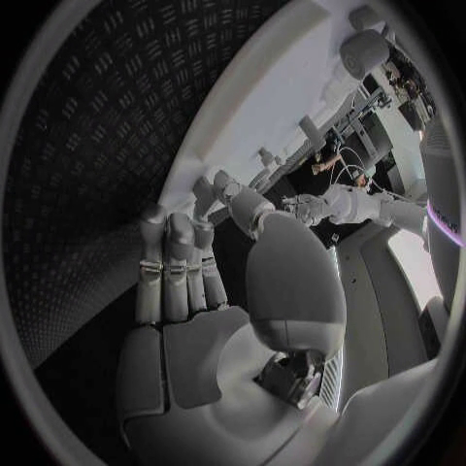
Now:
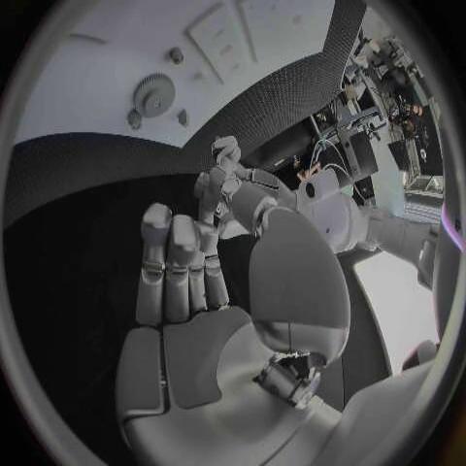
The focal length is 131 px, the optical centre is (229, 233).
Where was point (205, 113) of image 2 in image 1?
[273, 171]
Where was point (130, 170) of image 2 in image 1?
[221, 218]
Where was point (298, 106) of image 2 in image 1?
[322, 132]
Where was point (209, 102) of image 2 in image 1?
[277, 165]
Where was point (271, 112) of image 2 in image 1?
[305, 146]
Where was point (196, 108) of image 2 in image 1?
[270, 171]
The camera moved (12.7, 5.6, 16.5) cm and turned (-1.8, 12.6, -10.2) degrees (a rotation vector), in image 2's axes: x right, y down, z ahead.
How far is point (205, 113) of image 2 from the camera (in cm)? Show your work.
Same point in image 1: (273, 171)
Lens distortion: too large to triangulate
Estimated depth ≈ 22.9 cm
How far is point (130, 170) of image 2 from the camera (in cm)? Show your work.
Same point in image 1: (221, 218)
Lens distortion: too large to triangulate
Estimated depth ≈ 24.7 cm
